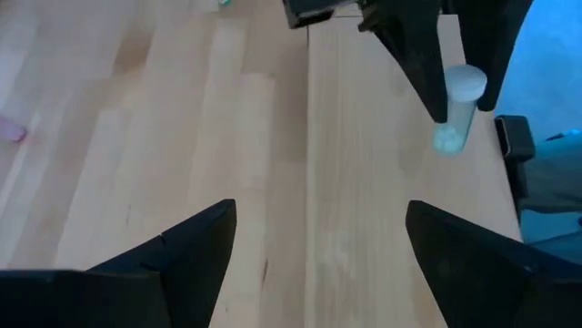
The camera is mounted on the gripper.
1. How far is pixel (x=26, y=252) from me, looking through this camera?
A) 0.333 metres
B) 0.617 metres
A)
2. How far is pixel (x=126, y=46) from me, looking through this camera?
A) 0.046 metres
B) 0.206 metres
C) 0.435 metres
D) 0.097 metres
C)
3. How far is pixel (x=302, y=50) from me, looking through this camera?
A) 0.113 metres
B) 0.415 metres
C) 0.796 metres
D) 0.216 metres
B)
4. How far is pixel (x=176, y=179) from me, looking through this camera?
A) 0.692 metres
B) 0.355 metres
B)
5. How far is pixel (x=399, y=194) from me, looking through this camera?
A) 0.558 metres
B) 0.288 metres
B)
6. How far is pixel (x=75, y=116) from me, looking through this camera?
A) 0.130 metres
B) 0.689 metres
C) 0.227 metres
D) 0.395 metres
D)
